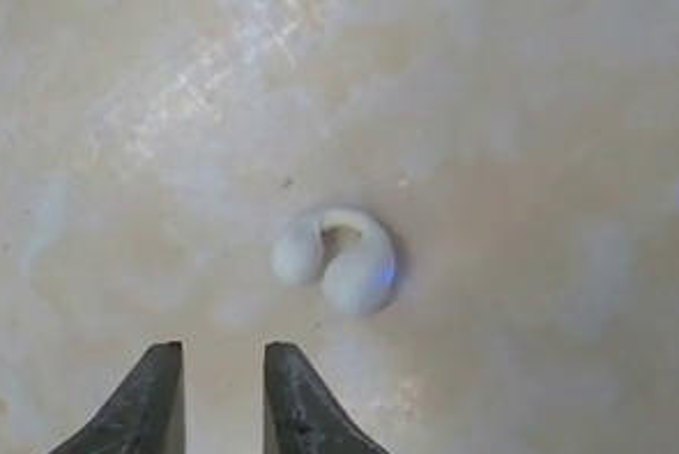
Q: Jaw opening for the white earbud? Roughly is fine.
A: 20mm.
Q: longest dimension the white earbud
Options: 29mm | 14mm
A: 29mm
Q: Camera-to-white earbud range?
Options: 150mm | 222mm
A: 222mm
